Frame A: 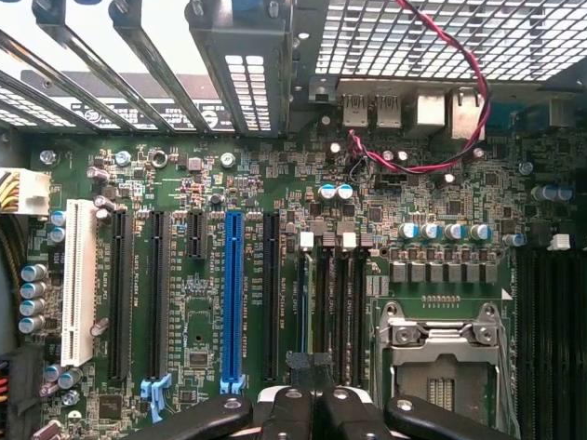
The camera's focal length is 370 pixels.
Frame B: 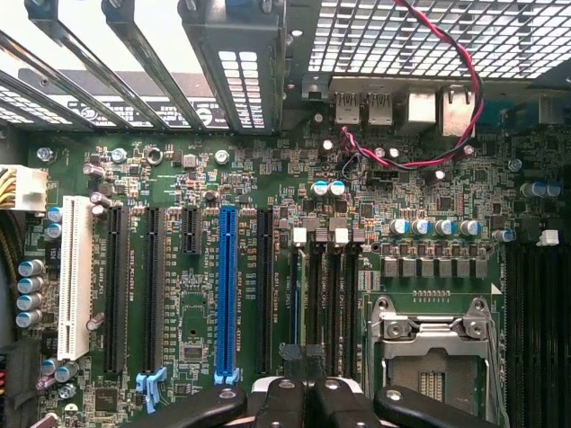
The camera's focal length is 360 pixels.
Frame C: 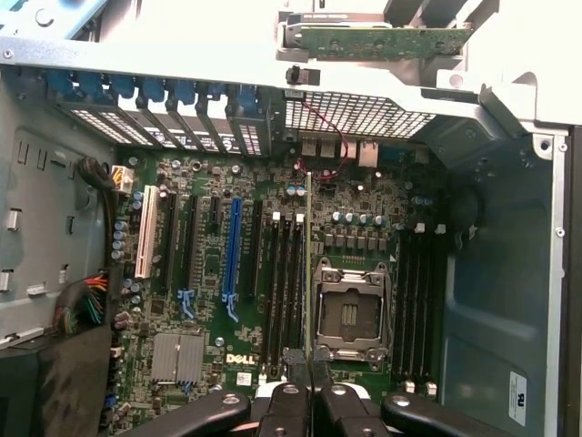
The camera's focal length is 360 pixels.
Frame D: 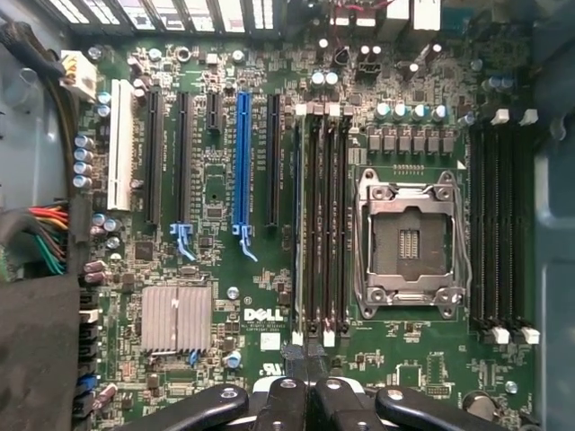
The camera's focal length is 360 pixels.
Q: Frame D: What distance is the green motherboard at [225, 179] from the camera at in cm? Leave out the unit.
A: 24.9
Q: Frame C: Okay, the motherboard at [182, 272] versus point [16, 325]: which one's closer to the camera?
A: point [16, 325]
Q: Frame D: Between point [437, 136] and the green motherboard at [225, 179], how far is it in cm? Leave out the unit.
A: 15.5
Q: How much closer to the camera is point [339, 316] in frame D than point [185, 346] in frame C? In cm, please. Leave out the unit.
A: 8.6
